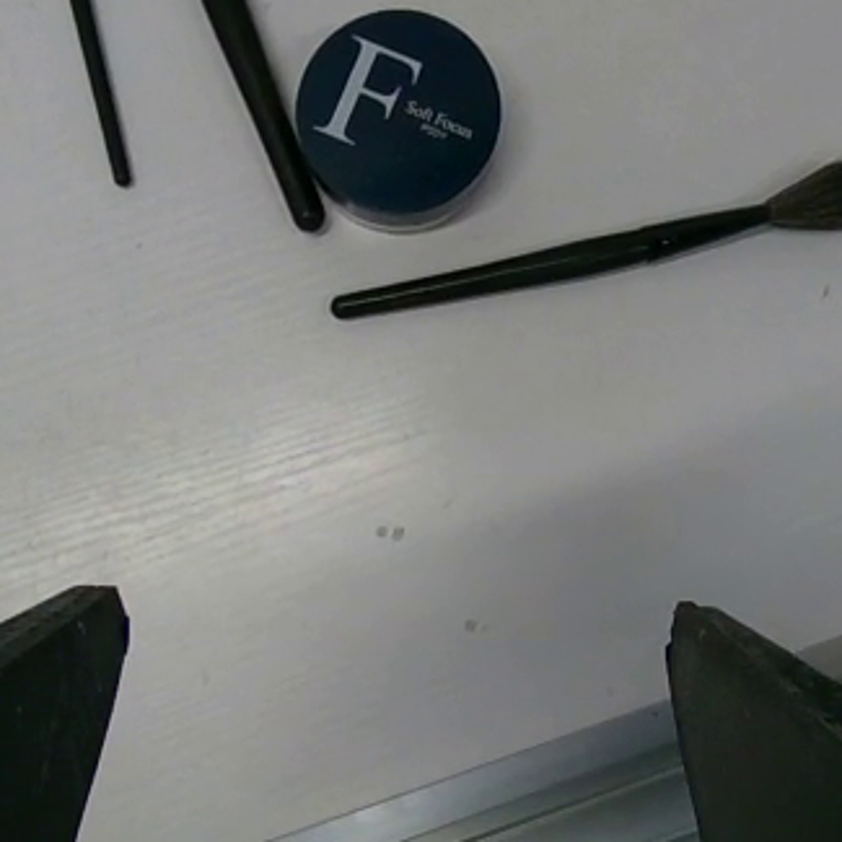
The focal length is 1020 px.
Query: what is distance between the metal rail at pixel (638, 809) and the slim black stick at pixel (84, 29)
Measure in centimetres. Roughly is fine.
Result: 32 centimetres
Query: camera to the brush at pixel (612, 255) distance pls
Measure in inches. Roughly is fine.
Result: 13 inches
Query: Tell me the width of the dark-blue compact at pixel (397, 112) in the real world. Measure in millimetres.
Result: 62 millimetres
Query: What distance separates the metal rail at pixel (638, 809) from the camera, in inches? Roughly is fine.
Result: 13 inches
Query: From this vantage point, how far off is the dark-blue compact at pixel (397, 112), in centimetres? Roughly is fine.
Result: 31 centimetres
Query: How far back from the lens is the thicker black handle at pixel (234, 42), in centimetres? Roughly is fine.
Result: 33 centimetres
